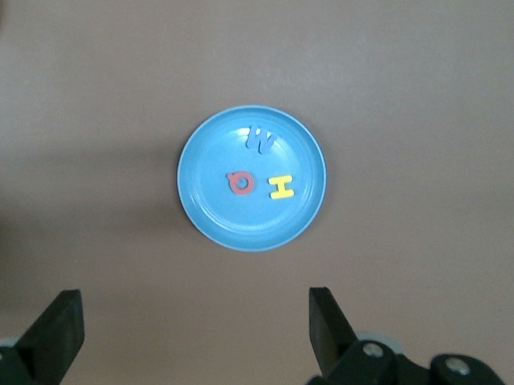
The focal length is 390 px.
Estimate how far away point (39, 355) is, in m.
0.114
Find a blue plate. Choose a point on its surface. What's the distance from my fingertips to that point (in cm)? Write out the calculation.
Where the fingertips would meet: at (196, 293), depth ≈ 16.4 cm
Blue plate: at (252, 167), depth ≈ 53.1 cm
Forward = object depth - fingertip depth = 53.1 - 16.4 = 36.7 cm
Right of the fingertips ≈ 5.2 cm
Down from the fingertips ≈ -4.1 cm
Straight-line distance = √(forward² + right² + down²) = √(36.7² + 5.2² + (-4.1)²) = 37.3 cm
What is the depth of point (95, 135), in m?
0.540
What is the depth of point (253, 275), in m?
0.553
